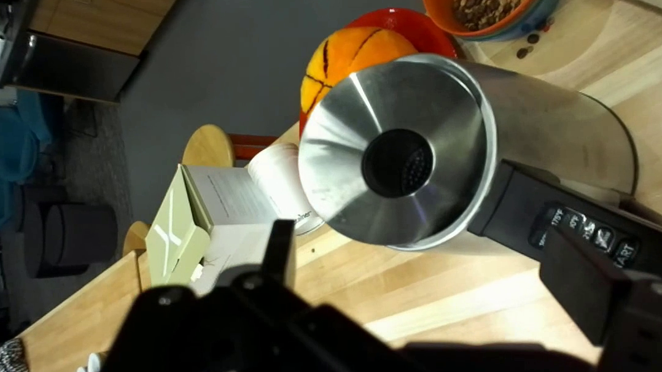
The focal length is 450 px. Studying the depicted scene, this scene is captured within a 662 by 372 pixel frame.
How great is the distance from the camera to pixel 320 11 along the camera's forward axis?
2260 millimetres

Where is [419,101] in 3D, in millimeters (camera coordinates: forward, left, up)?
(243, -48, 46)

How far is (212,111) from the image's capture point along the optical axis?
115.80 inches

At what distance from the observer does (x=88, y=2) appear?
3.19 metres

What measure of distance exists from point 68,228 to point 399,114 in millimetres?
4162

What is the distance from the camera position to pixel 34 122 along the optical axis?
4.57 meters

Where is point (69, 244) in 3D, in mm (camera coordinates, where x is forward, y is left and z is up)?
(3737, 2151, -483)

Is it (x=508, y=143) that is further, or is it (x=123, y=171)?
(x=123, y=171)

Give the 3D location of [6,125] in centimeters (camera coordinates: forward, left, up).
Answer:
(458.4, 325.5, 60.7)

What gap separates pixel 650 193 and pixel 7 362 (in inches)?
88.80

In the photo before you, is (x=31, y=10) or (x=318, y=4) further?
(x=31, y=10)

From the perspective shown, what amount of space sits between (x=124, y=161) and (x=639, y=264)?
4273 mm

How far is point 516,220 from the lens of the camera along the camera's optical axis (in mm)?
222

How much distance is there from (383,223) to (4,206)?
617.2cm

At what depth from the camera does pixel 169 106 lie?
11.195 feet

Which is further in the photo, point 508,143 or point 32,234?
point 32,234

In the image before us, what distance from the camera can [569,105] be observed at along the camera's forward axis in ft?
1.02

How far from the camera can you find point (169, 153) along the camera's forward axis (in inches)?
132.12

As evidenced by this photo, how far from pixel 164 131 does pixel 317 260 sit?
3.12 meters

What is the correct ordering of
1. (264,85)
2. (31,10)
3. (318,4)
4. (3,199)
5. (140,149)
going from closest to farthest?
1. (318,4)
2. (264,85)
3. (31,10)
4. (140,149)
5. (3,199)

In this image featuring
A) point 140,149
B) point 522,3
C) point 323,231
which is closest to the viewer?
point 522,3

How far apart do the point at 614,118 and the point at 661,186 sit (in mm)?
67

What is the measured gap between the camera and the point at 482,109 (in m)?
0.24
